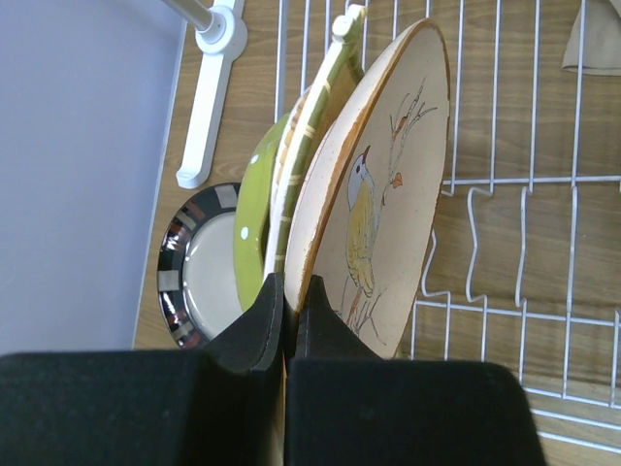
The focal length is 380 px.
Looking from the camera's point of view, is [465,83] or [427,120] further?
[465,83]

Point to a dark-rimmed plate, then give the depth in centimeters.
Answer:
[199, 277], 46.8 centimeters

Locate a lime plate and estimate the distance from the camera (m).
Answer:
(254, 209), 0.207 m

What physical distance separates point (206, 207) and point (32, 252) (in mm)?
201

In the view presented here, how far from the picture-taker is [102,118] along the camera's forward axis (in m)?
0.469

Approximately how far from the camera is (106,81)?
46.4 centimetres

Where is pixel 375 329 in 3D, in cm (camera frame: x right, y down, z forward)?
(3.8, 5.6, 23.2)

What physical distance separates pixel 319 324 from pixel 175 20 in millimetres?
583

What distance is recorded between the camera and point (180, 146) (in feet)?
1.641

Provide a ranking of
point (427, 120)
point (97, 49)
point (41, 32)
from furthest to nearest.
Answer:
point (97, 49) > point (41, 32) > point (427, 120)

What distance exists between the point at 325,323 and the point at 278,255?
0.057 meters

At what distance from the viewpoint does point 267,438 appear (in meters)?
0.065

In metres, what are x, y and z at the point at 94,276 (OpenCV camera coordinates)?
(-0.291, 0.051, 0.503)

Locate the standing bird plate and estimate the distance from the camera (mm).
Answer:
[383, 184], 200 mm

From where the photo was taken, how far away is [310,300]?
0.371 ft

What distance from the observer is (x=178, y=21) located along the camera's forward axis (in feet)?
1.771

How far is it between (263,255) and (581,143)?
0.287 m

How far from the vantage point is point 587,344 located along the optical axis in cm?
30.9

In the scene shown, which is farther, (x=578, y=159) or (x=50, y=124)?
(x=50, y=124)

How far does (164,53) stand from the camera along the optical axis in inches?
20.92

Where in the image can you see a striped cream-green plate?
[303, 146]
